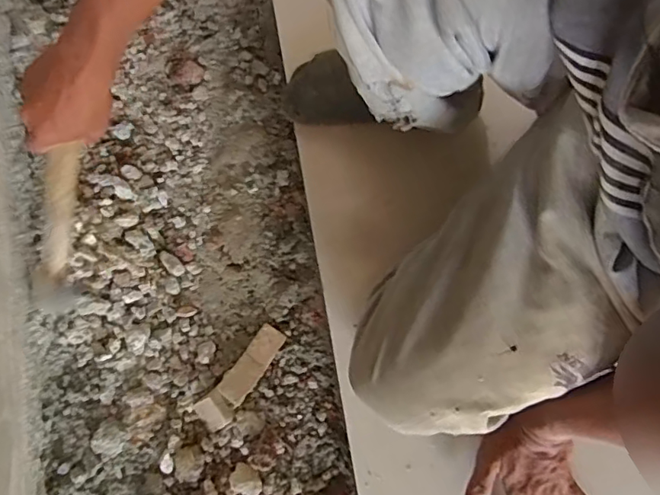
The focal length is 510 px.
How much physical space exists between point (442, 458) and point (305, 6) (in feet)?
1.879

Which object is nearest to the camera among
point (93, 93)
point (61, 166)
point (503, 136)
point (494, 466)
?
point (93, 93)

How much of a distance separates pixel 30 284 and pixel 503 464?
55.1 centimetres

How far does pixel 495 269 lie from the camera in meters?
0.454

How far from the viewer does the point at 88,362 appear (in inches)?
23.37

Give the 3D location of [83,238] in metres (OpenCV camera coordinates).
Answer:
(-0.305, -0.011, 0.605)

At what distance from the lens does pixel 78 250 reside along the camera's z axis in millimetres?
601

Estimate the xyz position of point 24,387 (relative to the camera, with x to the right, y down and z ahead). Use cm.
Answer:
(-32.3, 14.7, 52.6)

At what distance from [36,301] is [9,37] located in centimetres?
33.0

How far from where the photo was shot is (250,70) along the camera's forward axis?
676 millimetres

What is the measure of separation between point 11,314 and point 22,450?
0.449 ft

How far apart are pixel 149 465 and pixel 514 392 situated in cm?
41.4

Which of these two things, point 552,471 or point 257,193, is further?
point 257,193

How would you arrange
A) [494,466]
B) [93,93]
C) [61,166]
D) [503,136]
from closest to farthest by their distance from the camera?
1. [93,93]
2. [61,166]
3. [494,466]
4. [503,136]

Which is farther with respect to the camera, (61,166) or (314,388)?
(314,388)

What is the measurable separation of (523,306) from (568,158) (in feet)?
0.444

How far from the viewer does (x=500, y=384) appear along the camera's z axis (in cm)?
46.8

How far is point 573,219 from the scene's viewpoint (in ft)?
1.320

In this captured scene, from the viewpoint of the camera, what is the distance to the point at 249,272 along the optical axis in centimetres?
64.6

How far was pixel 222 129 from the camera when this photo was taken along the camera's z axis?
2.169ft

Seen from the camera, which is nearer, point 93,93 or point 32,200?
point 93,93

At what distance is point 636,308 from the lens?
41.2 centimetres

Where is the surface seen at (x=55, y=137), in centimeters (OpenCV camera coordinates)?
(-26.7, -10.7, 46.4)
